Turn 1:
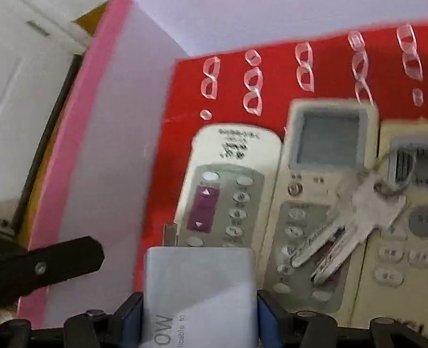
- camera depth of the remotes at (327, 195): 169mm.
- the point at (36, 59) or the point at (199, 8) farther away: The point at (36, 59).
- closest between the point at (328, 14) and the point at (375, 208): The point at (375, 208).
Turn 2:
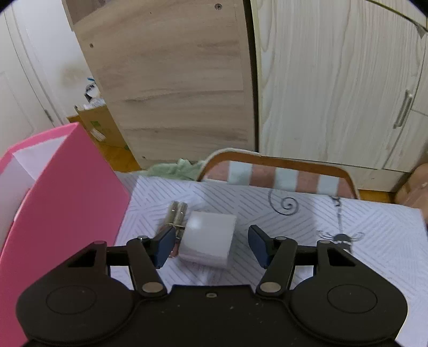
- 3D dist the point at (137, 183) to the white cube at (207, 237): 127mm.
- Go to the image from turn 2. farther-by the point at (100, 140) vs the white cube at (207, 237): 718mm.
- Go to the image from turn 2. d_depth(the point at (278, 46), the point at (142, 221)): 92mm.
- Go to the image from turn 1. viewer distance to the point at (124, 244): 206mm.
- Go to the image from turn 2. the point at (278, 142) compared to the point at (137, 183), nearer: The point at (137, 183).
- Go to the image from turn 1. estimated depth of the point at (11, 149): 1076mm.
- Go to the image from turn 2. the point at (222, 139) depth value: 543mm.
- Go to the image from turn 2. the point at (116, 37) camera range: 344mm.
